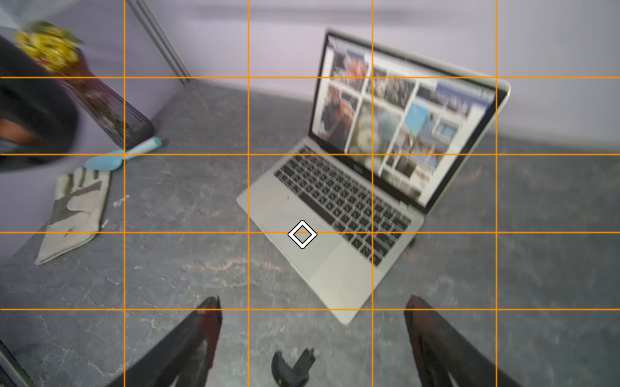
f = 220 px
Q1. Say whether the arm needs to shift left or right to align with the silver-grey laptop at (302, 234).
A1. Left

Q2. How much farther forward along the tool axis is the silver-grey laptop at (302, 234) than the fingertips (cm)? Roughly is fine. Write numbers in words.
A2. Twenty-six centimetres

